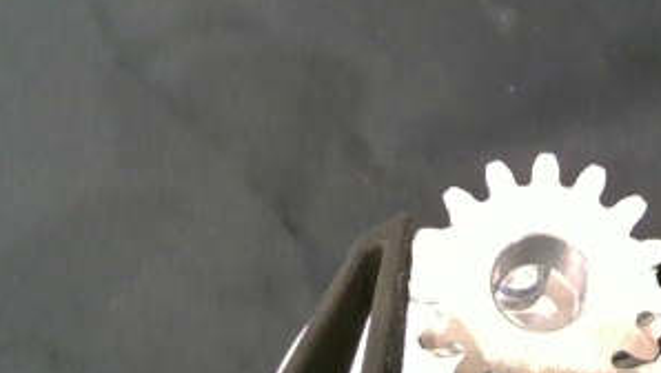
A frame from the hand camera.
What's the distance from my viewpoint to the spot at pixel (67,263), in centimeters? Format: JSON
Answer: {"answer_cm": 20.6}
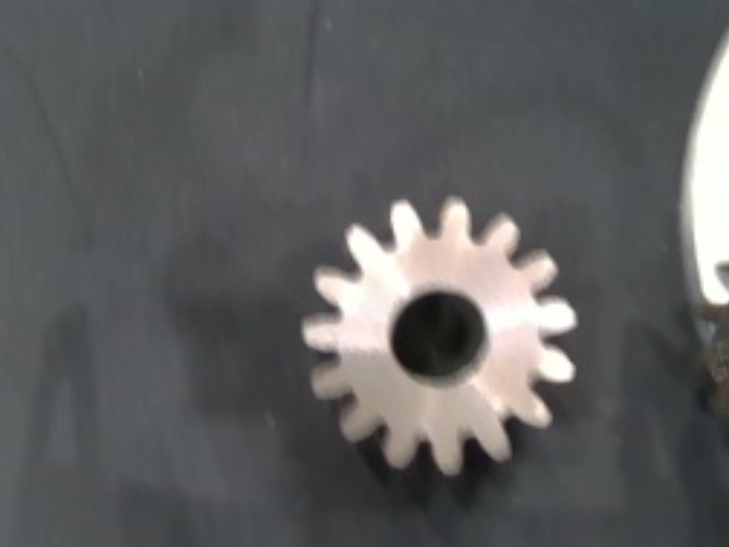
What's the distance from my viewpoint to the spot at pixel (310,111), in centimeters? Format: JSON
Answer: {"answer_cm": 17.2}
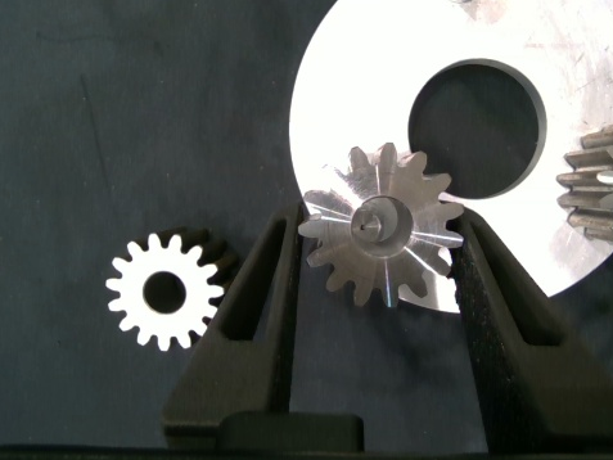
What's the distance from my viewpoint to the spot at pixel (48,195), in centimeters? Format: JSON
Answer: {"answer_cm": 17.4}
